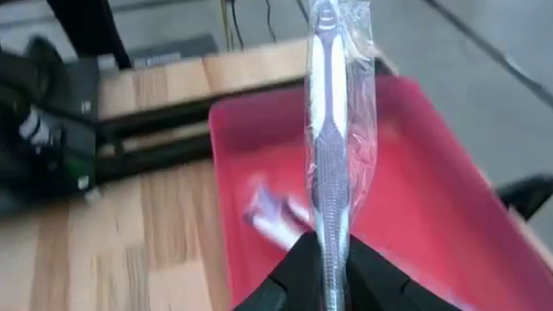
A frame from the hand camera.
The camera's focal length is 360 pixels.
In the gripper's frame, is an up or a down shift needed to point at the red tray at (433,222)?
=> down
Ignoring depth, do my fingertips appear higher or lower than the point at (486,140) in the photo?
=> Lower.
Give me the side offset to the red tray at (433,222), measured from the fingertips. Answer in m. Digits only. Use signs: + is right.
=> 0.107
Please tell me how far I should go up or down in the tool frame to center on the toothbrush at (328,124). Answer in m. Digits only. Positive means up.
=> 0.034
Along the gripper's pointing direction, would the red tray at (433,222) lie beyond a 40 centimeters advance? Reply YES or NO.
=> NO.
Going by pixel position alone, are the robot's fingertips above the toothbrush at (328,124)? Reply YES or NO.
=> NO.
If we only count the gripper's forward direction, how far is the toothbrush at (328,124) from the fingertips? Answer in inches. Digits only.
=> 0.8
